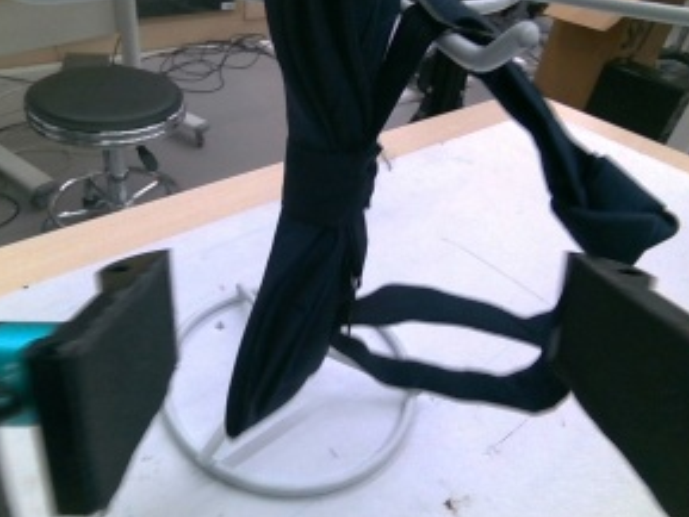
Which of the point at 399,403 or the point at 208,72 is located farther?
the point at 208,72

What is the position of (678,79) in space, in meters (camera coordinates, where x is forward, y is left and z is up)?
(1.887, -1.179, 0.634)

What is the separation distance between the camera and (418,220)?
41.8cm

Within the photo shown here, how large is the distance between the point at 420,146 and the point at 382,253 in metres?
0.206

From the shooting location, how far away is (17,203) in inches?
55.09

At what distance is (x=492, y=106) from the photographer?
673mm

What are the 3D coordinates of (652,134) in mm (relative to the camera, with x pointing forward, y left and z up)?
(1920, -1106, 448)

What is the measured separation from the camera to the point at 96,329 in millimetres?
70

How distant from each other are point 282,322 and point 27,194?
1.537 m

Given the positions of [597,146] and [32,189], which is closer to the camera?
[597,146]

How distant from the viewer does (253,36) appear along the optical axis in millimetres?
2718

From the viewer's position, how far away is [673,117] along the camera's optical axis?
1.861m

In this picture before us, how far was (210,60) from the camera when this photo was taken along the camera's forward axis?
2.405m

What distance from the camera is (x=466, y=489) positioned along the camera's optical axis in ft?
0.806

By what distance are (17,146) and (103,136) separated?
894mm

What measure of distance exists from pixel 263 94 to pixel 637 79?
1418 millimetres

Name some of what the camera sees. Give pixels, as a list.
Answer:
- dark navy bow tie [323, 210]

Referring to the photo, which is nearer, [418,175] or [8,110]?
[418,175]
